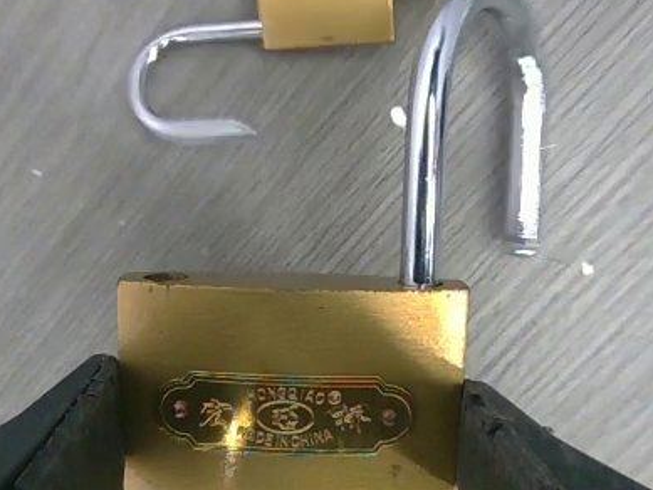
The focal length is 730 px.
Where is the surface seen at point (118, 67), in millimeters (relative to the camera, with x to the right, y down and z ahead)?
(-53, -45, 189)

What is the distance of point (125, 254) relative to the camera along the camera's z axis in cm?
19.7

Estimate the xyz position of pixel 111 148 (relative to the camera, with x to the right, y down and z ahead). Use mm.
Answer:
(-56, -25, 192)

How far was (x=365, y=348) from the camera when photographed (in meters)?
0.132

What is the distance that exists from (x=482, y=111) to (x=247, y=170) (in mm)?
61

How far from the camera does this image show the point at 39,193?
19.6 cm

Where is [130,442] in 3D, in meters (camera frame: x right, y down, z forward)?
(-0.037, 0.037, 0.133)

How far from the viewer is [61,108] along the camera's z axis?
7.53 inches

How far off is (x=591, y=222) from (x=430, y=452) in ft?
0.276

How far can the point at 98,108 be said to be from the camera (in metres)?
0.191

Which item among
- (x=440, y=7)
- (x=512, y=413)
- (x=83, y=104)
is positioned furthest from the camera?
(x=83, y=104)

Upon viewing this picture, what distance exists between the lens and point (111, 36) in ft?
0.615

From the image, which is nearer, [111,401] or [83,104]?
[111,401]

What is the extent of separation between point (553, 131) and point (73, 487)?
141 mm

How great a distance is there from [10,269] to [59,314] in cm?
1.8

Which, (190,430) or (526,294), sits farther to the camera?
(526,294)

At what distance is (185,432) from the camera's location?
0.134 metres

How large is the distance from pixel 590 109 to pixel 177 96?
10.4cm

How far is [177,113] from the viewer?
18.9 centimetres

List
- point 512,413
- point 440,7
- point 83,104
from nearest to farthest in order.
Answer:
point 512,413, point 440,7, point 83,104

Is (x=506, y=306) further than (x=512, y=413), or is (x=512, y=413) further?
(x=506, y=306)

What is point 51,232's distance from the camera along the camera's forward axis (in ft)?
0.648

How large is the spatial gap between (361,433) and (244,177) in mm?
83
